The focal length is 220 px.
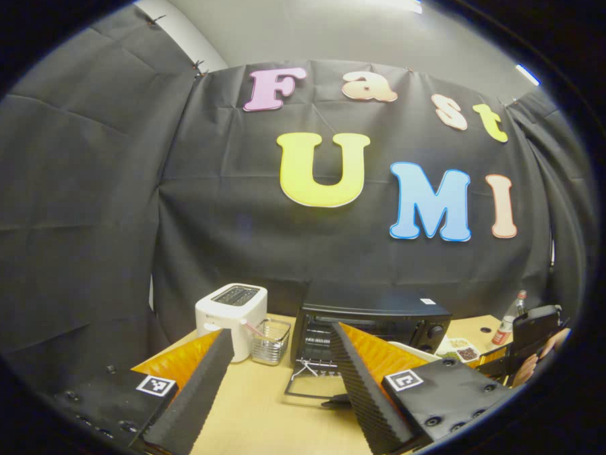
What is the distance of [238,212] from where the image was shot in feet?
2.670

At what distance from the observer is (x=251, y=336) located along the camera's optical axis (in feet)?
1.509

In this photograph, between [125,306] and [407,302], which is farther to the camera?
[125,306]

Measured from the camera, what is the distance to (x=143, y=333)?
60.1 cm

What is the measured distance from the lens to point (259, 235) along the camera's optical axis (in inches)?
31.75

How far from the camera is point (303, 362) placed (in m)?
0.424

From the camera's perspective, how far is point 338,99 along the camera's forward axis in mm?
821

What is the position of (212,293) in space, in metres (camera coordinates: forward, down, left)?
(0.518, 0.204, 0.239)

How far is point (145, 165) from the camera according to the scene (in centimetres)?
65.8

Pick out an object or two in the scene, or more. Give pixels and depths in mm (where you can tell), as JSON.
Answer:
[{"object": "white toaster", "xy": [231, 313], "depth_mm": 422}, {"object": "electric oven", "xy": [375, 324]}, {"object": "counter", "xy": [259, 425]}]

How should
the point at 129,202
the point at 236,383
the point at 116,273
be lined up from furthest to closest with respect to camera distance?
the point at 129,202
the point at 116,273
the point at 236,383

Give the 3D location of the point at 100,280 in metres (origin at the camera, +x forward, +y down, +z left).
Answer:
(0.452, 0.198, 0.661)

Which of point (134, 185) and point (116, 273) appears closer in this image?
point (116, 273)

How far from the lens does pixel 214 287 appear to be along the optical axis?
2.737 ft

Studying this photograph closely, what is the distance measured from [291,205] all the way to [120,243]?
65.5 centimetres

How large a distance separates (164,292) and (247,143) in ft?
2.787

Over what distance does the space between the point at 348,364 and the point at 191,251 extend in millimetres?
878

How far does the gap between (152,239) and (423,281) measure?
3.599 ft
